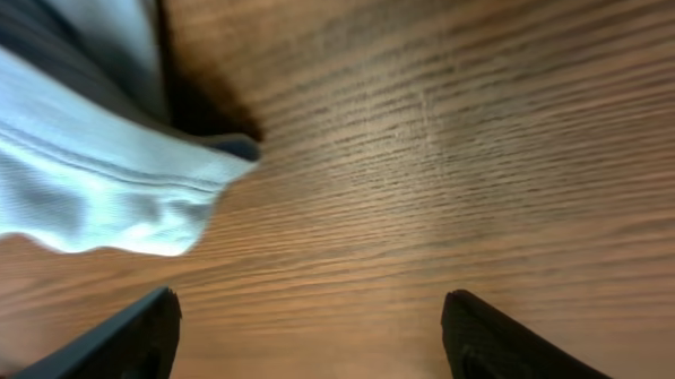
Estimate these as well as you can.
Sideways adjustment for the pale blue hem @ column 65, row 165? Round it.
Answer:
Left: 6 cm.
